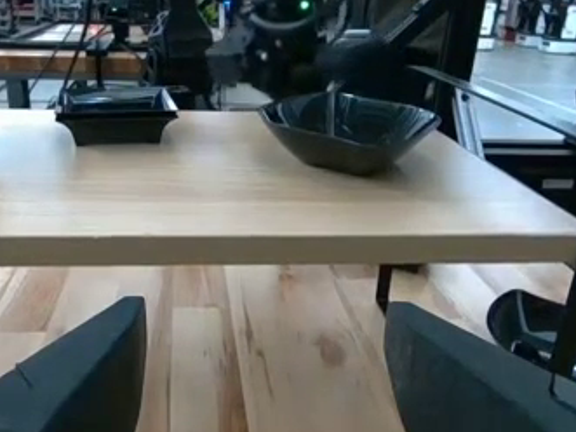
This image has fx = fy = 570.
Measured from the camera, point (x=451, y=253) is 9in away.
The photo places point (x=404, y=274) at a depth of 20in.
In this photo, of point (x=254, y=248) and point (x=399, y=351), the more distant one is point (x=254, y=248).
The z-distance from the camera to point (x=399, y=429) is 13in.
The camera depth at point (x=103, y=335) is 3in.
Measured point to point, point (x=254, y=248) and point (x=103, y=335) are 5in apart.
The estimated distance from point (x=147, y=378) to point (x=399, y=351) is 12in.
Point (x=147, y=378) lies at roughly 14in from the camera.
